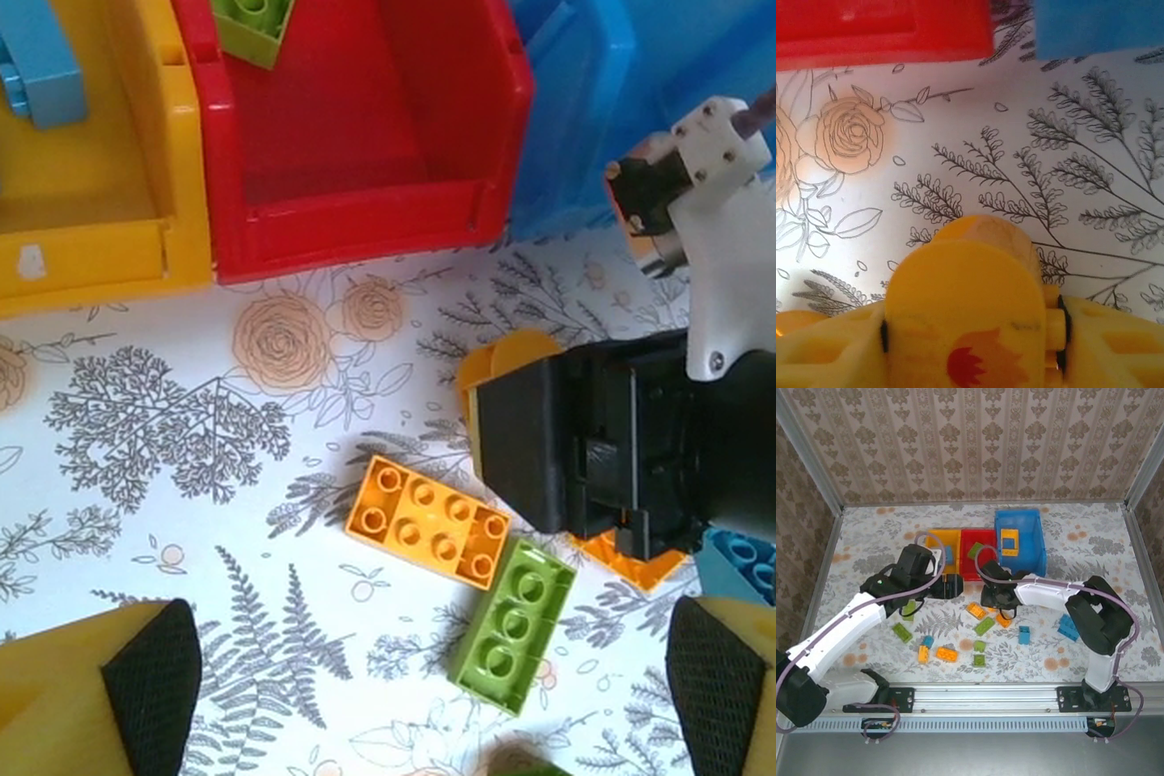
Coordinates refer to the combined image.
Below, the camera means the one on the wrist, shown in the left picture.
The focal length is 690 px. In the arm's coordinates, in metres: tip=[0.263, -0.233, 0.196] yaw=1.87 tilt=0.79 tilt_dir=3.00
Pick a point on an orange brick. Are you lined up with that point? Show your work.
Orange brick: at (431, 519)
Spot straight below the gripper: (243, 582)
Offset right in the picture: about 0.068 m
Offset up in the picture: about 0.022 m
Picture right, in the arm's axes = (cos(yaw), sin(yaw)) = (cos(1.87), sin(1.87)) = (-0.295, 0.956)
Picture up, in the arm's axes = (-sin(yaw), cos(yaw)) = (-0.956, -0.295)
Move = offset right * picture right + offset up * picture up = 0.068 * (-0.295, 0.956) + 0.022 * (-0.956, -0.295) = (-0.041, 0.059) m
New position = tip + move = (0.263, -0.233) + (-0.041, 0.059) = (0.222, -0.174) m
Distance to move = sqrt((-0.041)^2 + 0.059^2) = 0.072 m
Lined up (within 0.02 m)? 0.072 >= 0.02, so no
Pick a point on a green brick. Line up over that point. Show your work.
Green brick: at (514, 617)
Spot straight below the gripper: (243, 582)
Offset right in the picture: about 0.110 m
Offset up in the picture: about -0.017 m
Picture right, in the arm's axes = (cos(yaw), sin(yaw)) = (cos(1.87), sin(1.87)) = (-0.295, 0.956)
Picture up, in the arm's axes = (-sin(yaw), cos(yaw)) = (-0.956, -0.295)
Move = offset right * picture right + offset up * picture up = 0.110 * (-0.295, 0.956) + (-0.017) * (-0.956, -0.295) = (-0.016, 0.110) m
New position = tip + move = (0.263, -0.233) + (-0.016, 0.110) = (0.247, -0.123) m
Distance to move = sqrt((-0.016)^2 + 0.110^2) = 0.111 m
Lined up before the move (within 0.02 m)? 0.111 >= 0.02, so no
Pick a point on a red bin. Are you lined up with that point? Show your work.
Red bin: at (364, 165)
Spot straight below the gripper: (243, 582)
Offset right in the picture: about 0.043 m
Offset up in the picture: about 0.176 m
Picture right, in the arm's axes = (cos(yaw), sin(yaw)) = (cos(1.87), sin(1.87)) = (-0.295, 0.956)
Picture up, in the arm's axes = (-sin(yaw), cos(yaw)) = (-0.956, -0.295)
Move = offset right * picture right + offset up * picture up = 0.043 * (-0.295, 0.956) + 0.176 * (-0.956, -0.295) = (-0.181, -0.011) m
New position = tip + move = (0.263, -0.233) + (-0.181, -0.011) = (0.082, -0.244) m
Distance to move = sqrt((-0.181)^2 + (-0.011)^2) = 0.181 m
Lined up (within 0.02 m)? 0.181 >= 0.02, so no
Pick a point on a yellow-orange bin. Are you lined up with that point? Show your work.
Yellow-orange bin: at (27, 254)
Spot straight below the gripper: (243, 582)
Offset right in the picture: about -0.077 m
Offset up in the picture: about 0.101 m
Picture right, in the arm's axes = (cos(yaw), sin(yaw)) = (cos(1.87), sin(1.87)) = (-0.295, 0.956)
Picture up, in the arm's axes = (-sin(yaw), cos(yaw)) = (-0.956, -0.295)
Move = offset right * picture right + offset up * picture up = -0.077 * (-0.295, 0.956) + 0.101 * (-0.956, -0.295) = (-0.074, -0.103) m
New position = tip + move = (0.263, -0.233) + (-0.074, -0.103) = (0.189, -0.336) m
Distance to move = sqrt((-0.074)^2 + (-0.103)^2) = 0.127 m
Lined up (within 0.02 m)? 0.127 >= 0.02, so no
